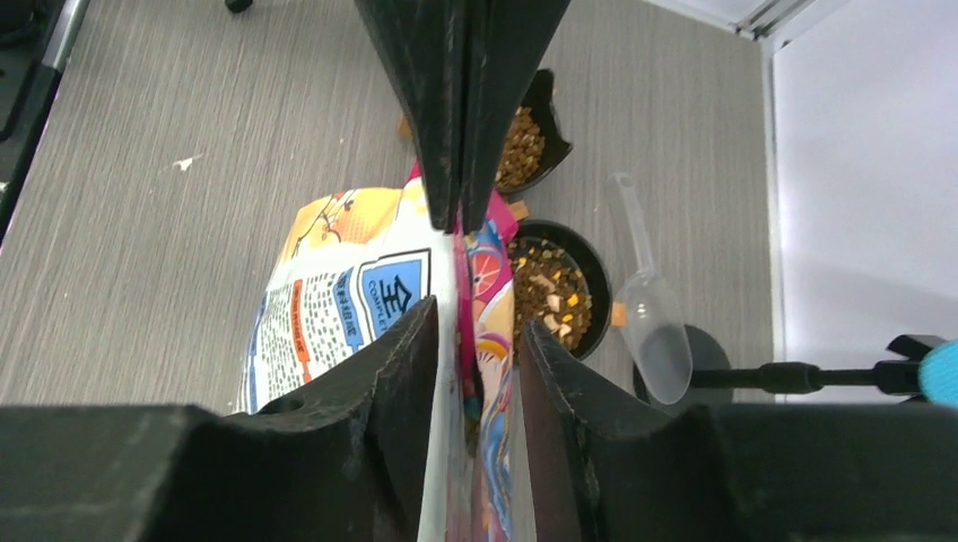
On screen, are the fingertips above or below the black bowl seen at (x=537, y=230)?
In the 2D image, the fingertips are below the black bowl seen at (x=537, y=230).
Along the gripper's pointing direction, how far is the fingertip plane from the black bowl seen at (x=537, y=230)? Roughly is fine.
0.22 meters along the approach axis.
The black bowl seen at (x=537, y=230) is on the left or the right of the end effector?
Right for the black bowl seen at (x=537, y=230).
